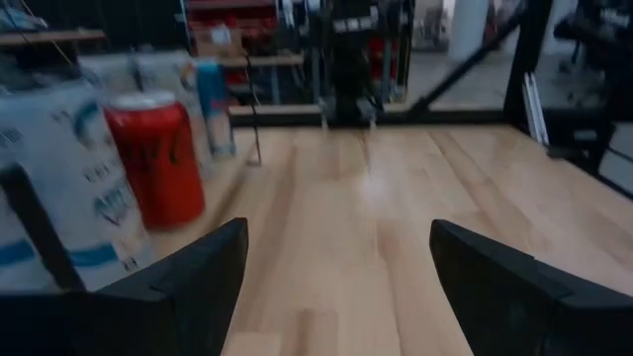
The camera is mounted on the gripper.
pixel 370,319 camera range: 10.6 inches
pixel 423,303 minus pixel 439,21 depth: -150.9 inches
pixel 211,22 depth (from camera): 134.1 inches
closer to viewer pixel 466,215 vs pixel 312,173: pixel 466,215
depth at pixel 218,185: 15.7 inches
